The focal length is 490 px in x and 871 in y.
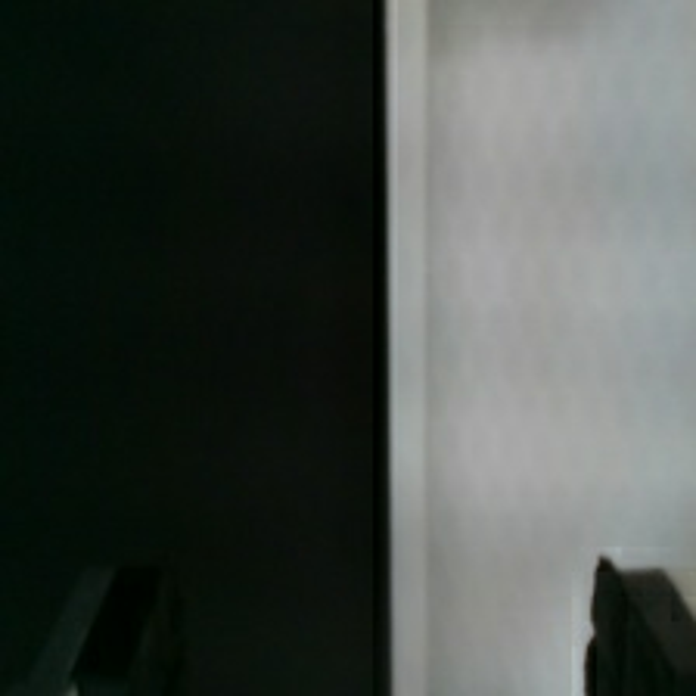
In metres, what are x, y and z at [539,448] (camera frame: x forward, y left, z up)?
(0.113, -0.043, -0.014)

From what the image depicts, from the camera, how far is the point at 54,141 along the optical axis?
4.85 inches

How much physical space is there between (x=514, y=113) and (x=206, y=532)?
9.8 cm

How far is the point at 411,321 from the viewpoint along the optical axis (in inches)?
3.66

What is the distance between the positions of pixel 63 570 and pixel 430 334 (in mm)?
113

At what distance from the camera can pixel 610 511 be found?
0.369 ft

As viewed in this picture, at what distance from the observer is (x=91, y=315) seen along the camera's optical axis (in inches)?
5.07

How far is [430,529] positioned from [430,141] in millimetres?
52

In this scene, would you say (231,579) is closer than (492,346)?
No

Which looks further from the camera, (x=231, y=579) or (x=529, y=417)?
(x=231, y=579)

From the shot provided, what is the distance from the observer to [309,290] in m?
0.119

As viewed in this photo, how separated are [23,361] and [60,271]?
0.79 inches

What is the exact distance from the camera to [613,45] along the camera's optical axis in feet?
0.329

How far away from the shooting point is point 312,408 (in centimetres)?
12.3

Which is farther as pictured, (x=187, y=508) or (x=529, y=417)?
(x=187, y=508)

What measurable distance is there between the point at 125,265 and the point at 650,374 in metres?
0.125

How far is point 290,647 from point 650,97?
0.373ft

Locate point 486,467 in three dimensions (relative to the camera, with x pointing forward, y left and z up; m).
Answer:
(0.115, -0.031, -0.017)

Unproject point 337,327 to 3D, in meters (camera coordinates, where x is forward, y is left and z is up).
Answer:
(0.119, 0.004, 0.002)

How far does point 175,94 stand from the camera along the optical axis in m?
0.117

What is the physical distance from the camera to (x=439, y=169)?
108 millimetres
